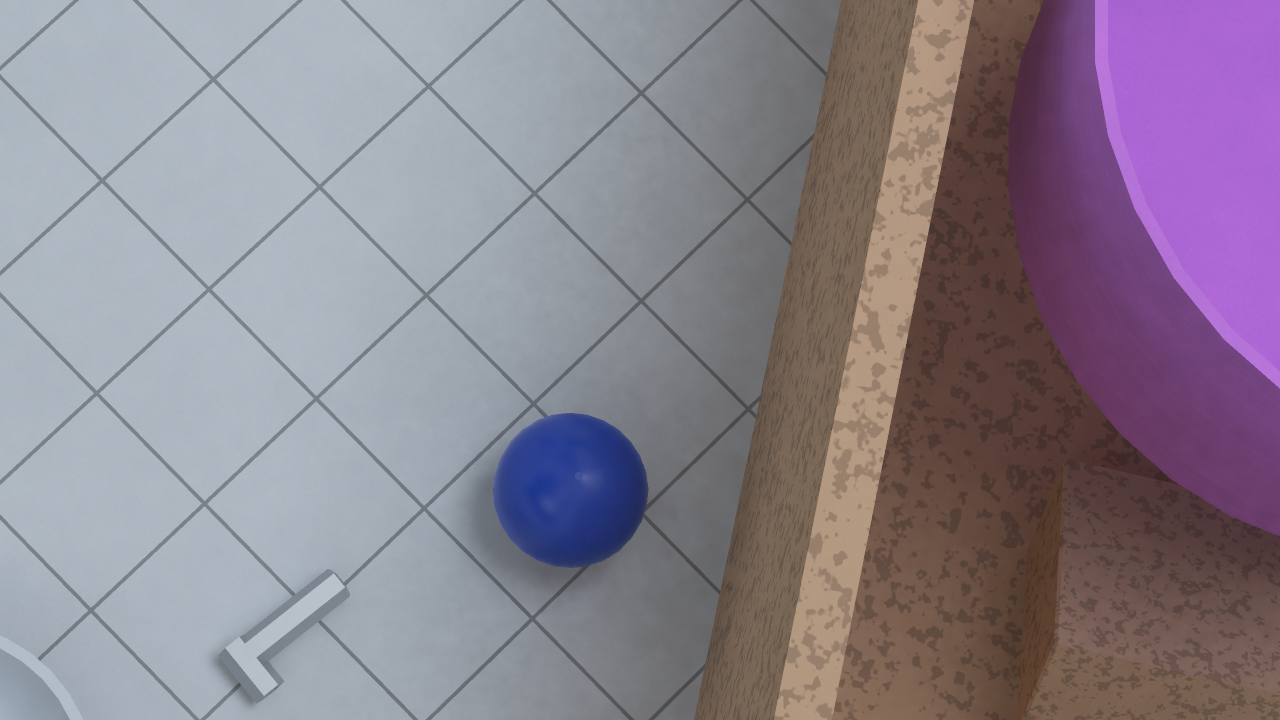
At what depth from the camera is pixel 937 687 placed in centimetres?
117.3

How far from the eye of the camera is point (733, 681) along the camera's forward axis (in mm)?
1094

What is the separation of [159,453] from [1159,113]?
0.272m

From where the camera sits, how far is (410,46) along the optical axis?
1.195 metres

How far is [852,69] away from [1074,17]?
12.7cm

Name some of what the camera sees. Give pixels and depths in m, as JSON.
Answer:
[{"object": "ball", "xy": [570, 490], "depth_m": 1.135}]

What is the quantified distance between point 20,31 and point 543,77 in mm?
139

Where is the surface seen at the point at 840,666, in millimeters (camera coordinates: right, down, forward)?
(45, 68, 1000)

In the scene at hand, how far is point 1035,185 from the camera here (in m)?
1.076

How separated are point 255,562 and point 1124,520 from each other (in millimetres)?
224

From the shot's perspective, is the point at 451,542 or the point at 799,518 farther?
the point at 451,542

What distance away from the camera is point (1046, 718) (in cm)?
113.1

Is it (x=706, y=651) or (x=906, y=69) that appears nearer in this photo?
(x=906, y=69)

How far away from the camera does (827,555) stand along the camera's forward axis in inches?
39.57

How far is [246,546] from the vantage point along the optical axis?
3.811 ft

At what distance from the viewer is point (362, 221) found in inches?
46.59

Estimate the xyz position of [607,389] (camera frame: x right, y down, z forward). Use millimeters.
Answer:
(-9, 8, 1182)
